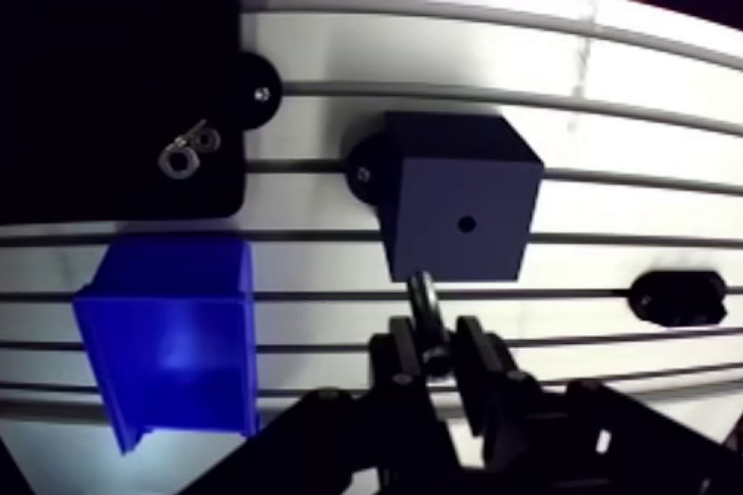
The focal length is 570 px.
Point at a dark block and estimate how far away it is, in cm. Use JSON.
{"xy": [463, 194], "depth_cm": 27.9}
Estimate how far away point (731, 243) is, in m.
0.40
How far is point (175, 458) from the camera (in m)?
0.49
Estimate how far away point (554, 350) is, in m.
0.45
